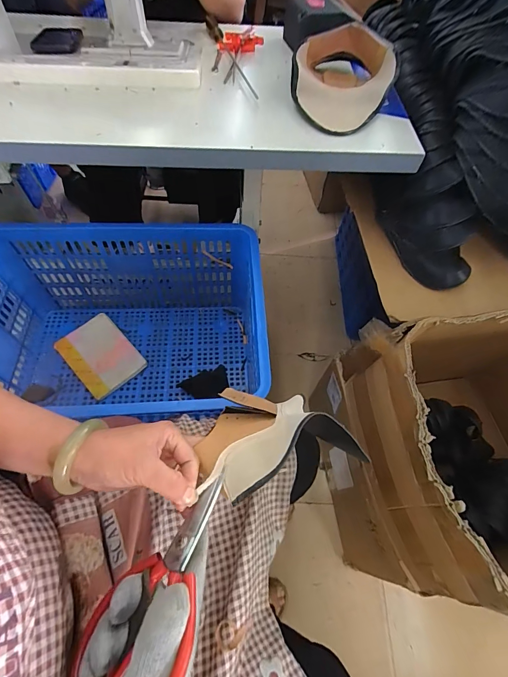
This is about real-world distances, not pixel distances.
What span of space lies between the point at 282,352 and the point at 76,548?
96.6 centimetres

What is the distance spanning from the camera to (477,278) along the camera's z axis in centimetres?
68.2

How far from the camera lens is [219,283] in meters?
0.862

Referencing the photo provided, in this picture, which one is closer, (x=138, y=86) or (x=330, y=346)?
(x=138, y=86)

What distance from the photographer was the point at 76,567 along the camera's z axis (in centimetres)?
31.2

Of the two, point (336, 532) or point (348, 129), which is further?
point (336, 532)

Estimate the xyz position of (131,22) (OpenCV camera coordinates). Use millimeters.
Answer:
(-260, -669, 697)

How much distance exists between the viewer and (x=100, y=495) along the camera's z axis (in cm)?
38.4

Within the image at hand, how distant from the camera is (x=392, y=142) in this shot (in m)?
0.597

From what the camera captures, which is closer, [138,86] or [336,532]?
[138,86]

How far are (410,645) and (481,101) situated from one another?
120.7 cm

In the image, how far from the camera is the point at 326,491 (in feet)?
3.245

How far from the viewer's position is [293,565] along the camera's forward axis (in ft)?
2.983

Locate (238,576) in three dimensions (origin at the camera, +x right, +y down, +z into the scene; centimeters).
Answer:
(-1.8, 27.5, 38.1)

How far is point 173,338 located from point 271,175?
933 mm

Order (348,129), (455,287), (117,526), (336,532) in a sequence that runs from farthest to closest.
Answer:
(336,532) > (455,287) > (348,129) > (117,526)

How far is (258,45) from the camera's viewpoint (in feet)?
2.425

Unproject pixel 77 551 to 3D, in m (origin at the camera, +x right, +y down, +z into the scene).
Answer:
(-0.172, 0.207, 0.321)

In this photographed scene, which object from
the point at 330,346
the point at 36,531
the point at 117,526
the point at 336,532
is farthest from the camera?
the point at 330,346

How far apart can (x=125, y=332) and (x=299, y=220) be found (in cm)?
100.2

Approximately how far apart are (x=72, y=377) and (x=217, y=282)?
437mm

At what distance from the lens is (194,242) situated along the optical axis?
74.1cm

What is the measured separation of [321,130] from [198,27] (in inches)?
19.40
